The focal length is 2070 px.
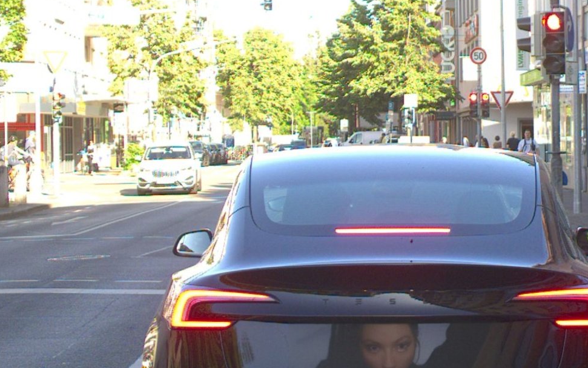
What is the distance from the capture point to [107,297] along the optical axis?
63.4 ft

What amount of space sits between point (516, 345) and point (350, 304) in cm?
57

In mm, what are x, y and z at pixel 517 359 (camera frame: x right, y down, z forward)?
(748, 584, 6936)

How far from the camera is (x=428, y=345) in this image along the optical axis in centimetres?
692

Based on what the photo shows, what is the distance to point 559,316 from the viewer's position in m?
6.97

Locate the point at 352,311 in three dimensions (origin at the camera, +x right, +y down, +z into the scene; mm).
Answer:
(196, 428, 6981)

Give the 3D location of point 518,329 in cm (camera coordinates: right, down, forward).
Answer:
(75, 48, 693)

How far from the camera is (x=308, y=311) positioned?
7.02 metres

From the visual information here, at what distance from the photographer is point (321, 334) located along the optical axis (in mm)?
7000

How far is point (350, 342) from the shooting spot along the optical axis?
692 cm

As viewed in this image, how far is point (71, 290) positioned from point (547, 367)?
44.6ft

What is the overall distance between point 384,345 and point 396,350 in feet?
0.23

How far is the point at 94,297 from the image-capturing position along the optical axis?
765 inches

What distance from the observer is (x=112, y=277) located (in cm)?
2181

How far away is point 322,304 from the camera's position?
23.0 ft

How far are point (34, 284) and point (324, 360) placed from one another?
1452 centimetres
